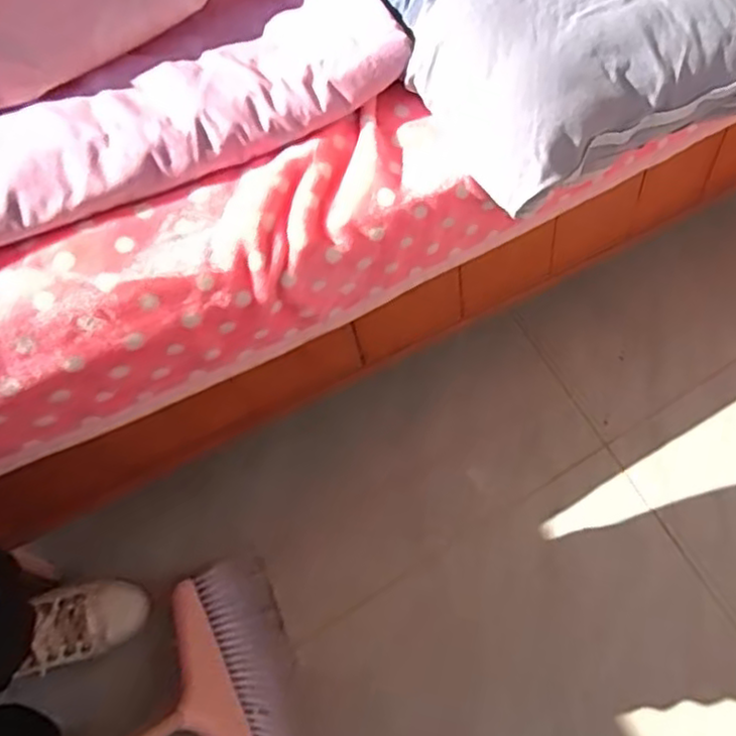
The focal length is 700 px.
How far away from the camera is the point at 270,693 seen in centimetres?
97.7

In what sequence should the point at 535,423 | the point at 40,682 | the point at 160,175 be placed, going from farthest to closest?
the point at 535,423 → the point at 40,682 → the point at 160,175

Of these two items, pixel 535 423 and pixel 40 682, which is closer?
pixel 40 682

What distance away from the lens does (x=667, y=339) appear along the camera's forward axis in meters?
1.074

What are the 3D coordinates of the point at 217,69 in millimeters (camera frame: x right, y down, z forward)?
(-152, -319, 746)

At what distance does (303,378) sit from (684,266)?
66.5 cm

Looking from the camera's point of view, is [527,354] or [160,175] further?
[527,354]

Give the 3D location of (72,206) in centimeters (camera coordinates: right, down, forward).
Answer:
(-25.5, -15.6, 69.6)

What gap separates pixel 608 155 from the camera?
2.312ft

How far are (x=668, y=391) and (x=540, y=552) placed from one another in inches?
12.17

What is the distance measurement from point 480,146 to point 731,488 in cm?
64.3

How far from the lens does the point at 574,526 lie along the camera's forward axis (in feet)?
3.321

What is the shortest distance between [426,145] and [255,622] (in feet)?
2.108

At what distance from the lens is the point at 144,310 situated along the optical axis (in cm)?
70.6

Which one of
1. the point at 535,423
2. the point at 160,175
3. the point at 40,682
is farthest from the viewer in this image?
the point at 535,423

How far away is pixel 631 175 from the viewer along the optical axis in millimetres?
818

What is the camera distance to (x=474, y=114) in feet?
2.244

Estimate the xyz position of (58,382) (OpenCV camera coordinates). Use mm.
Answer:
(-258, 0, 716)

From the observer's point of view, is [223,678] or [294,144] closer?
[294,144]

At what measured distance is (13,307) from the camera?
696 millimetres

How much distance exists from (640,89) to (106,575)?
2.937 ft

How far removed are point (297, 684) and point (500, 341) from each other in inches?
20.56

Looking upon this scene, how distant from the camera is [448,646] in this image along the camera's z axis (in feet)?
3.302
